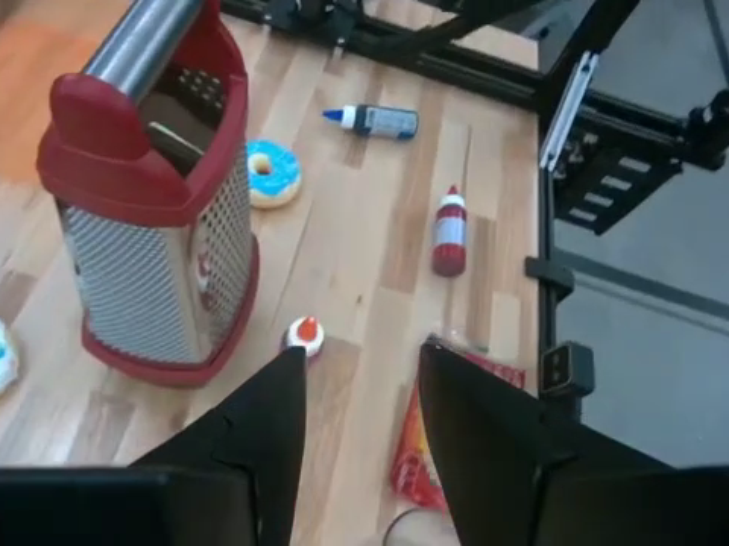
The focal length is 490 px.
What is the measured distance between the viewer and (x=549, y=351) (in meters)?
0.52

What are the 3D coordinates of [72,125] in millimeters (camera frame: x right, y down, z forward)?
(-115, -58, 184)

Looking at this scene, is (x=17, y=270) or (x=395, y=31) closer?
(x=17, y=270)

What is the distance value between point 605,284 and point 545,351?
1457 mm

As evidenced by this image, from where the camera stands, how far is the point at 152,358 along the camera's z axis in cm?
34.7

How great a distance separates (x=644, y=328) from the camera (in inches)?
69.41

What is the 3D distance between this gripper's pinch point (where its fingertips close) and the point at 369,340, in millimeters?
389

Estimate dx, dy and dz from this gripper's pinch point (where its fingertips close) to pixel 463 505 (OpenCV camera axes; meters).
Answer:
(0.016, 0.019, -0.027)

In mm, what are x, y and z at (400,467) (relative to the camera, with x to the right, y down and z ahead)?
(30, 169, 427)

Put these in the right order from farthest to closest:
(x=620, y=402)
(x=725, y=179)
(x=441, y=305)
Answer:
(x=725, y=179), (x=620, y=402), (x=441, y=305)

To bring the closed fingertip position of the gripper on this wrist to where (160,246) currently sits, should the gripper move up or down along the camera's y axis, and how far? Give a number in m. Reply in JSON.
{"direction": "up", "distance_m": 0.034}

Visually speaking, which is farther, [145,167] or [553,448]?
[145,167]

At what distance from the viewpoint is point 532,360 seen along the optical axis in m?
0.53

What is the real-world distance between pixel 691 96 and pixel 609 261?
4.720ft

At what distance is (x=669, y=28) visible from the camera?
10.082ft

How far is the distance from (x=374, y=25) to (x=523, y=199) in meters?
0.34

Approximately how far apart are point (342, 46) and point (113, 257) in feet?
1.86

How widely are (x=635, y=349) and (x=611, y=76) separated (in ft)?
5.29

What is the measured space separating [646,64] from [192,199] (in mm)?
3206

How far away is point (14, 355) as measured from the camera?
1.254 feet

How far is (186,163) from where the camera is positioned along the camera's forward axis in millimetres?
248

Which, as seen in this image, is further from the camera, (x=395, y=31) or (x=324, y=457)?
(x=395, y=31)

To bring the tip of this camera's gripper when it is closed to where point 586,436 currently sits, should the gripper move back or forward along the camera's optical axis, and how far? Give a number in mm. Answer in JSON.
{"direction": "back", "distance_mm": 43}

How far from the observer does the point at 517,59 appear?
32.19 inches

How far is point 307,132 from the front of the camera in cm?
62.3

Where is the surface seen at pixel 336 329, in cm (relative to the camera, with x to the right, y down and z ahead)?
(-2.9, 5.7, 49.3)

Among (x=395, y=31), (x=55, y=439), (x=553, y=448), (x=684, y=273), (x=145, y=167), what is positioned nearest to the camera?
(x=553, y=448)
